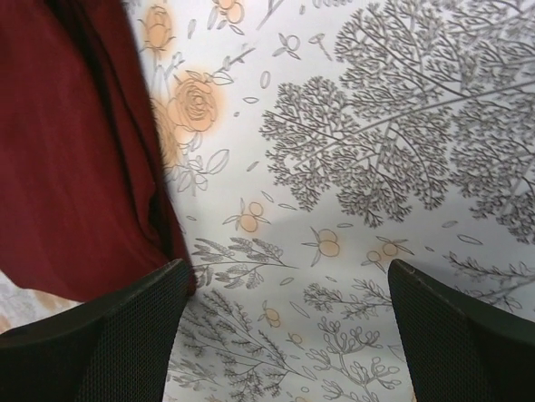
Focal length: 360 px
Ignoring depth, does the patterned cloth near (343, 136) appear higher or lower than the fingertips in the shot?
Higher.

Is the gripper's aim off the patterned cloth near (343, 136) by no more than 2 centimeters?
No.

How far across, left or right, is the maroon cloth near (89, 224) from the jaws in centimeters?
12.5 left

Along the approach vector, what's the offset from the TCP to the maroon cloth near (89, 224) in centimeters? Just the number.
5.9

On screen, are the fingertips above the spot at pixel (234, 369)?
Yes.

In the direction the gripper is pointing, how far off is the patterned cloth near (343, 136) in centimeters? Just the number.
4.2

